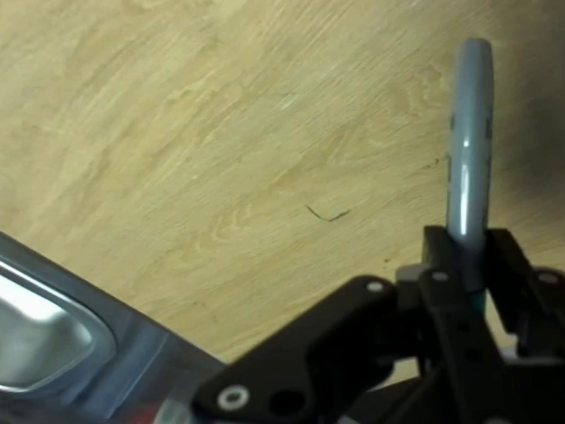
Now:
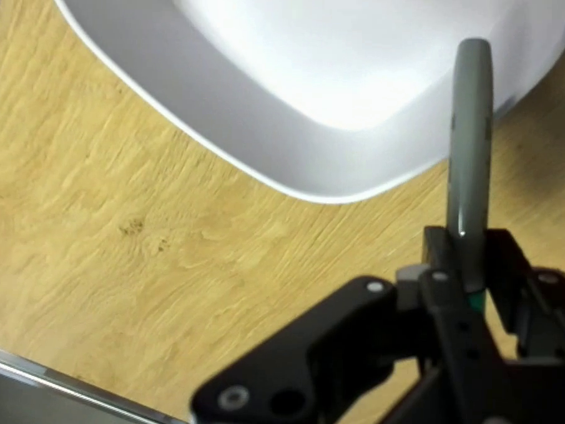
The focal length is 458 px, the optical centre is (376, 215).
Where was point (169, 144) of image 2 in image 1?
out of view
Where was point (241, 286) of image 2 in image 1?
[214, 50]
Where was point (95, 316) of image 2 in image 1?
[3, 91]
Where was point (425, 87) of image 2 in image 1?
out of view
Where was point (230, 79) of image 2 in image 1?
out of view
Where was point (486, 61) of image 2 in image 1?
moved
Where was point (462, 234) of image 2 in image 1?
moved
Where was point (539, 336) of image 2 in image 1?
on the gripper
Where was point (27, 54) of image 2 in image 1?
out of view
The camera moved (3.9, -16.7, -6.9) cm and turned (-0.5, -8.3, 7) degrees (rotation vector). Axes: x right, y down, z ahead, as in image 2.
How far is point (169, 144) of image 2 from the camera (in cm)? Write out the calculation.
Match in image 1: out of view, so can't triangulate
Depth by eye ≈ 29.8 cm
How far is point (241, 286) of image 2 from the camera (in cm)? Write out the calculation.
Match in image 1: (214, 50)
Lens distortion: small
Corrected for the turn = (214, 50) rotated by (0.5, 8.3, -7) degrees = (267, 69)
Parallax in y = 69 − 286 = -217 px
Pixels from centre = 69 − 215 = -146 px
Depth = (focal length × move down − pixels from centre × move ahead) ÷ parallax = (458 × (-16.7) − (-146) × (-6.9)) ÷ (-217) = (-7648.6 − 1007.4) ÷ (-217) = -8656 ÷ (-217) = 39.9 cm
